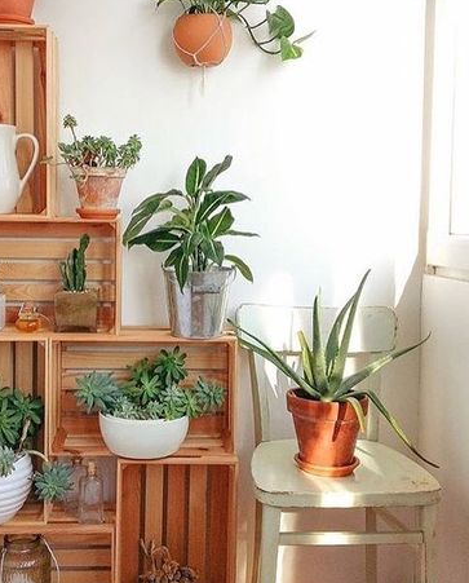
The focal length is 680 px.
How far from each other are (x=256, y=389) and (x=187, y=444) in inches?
9.5

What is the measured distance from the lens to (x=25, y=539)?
1890 millimetres

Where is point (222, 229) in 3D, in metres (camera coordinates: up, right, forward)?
(0.16, -0.03, 1.80)

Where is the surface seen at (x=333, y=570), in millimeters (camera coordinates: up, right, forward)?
(-829, 294, 2133)

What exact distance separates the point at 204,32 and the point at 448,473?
1.34m

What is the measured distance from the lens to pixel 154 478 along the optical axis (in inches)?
80.3

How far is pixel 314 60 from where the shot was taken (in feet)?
6.47

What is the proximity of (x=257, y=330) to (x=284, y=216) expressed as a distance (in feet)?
1.13

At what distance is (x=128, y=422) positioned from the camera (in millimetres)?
1731

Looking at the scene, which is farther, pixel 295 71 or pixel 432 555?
pixel 295 71

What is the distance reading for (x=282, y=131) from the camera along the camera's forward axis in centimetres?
199

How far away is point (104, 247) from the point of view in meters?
1.96

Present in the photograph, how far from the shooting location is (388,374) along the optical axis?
210cm

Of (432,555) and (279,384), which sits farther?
(279,384)

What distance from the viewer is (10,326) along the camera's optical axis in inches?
74.4

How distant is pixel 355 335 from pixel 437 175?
1.70 ft

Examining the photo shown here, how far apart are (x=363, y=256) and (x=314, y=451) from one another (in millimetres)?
650

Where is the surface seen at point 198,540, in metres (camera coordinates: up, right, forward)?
(-0.72, -0.11, 2.05)

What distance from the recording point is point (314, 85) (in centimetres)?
198

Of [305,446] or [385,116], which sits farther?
[385,116]

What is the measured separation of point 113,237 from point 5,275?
0.33 m
